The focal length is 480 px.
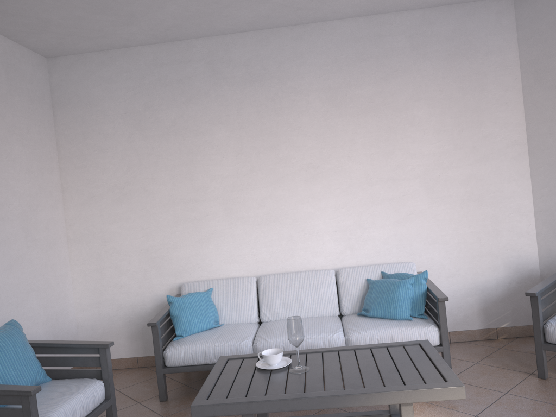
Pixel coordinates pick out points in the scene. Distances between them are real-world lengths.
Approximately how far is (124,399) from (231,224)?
1641mm

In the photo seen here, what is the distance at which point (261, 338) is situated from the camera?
355cm

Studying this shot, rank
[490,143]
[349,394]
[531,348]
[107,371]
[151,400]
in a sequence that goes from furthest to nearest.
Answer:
1. [490,143]
2. [531,348]
3. [151,400]
4. [107,371]
5. [349,394]

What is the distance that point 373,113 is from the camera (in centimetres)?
419

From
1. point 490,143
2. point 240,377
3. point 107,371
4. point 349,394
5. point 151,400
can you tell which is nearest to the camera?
point 349,394

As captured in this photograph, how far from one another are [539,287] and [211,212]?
2650mm

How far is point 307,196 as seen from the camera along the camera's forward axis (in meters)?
4.25

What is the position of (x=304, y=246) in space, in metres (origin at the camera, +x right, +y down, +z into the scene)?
(0.24, 0.34, 4.26)

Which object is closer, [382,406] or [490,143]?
[382,406]

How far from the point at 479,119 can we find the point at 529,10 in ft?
3.14

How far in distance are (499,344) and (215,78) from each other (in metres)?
3.34

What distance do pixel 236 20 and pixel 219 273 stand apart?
85.5 inches

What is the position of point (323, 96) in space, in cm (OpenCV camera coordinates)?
(40, -98, 422)

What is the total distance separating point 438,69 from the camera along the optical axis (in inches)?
163

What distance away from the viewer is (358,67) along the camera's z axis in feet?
13.7

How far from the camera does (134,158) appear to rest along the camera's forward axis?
4358 mm

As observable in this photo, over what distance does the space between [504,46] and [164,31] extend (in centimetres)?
288

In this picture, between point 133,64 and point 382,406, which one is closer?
point 382,406

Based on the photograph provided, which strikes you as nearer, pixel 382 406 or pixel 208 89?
pixel 382 406

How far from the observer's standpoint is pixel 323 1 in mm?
3764

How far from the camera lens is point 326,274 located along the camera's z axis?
13.3ft

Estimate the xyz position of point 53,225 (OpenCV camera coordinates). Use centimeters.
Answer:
(-197, 15, 422)

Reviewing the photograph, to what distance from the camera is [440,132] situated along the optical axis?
13.6ft
